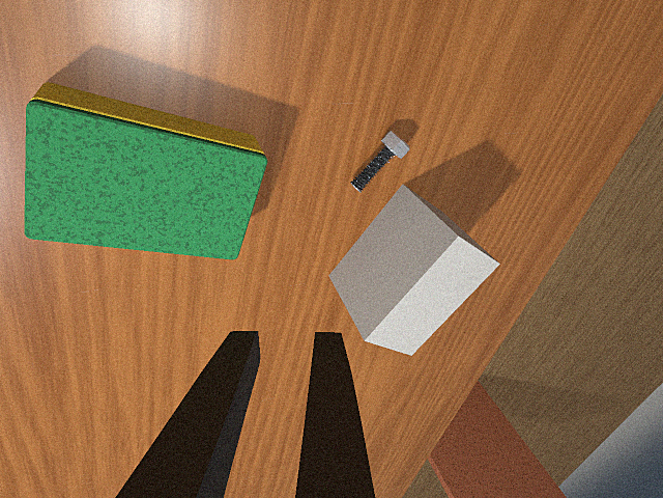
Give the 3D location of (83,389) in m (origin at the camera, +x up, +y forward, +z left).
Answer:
(-0.114, 0.328, 0.201)

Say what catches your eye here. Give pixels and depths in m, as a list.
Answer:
- bolt (382, 158): 0.284 m
- block (408, 273): 0.283 m
- sponge (136, 176): 0.210 m

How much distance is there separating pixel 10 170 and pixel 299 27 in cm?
17.9

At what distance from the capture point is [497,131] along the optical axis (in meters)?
0.323

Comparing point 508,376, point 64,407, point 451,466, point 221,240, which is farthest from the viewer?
point 508,376

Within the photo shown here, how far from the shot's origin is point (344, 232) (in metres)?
0.328

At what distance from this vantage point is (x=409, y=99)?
28.0 cm

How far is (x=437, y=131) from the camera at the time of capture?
30.3 cm

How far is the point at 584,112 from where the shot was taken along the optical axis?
13.53 inches

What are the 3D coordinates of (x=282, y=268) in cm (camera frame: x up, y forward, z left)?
(-1.6, 32.7, 4.0)

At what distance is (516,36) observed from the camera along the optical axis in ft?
0.922

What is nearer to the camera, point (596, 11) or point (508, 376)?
point (596, 11)

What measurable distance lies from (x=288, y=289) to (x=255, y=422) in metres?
0.185

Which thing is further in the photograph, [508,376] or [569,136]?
[508,376]

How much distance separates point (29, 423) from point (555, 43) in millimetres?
504

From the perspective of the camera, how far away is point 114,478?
1.339 feet

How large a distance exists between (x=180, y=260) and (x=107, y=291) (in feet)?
0.177

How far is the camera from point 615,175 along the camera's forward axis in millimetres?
1805
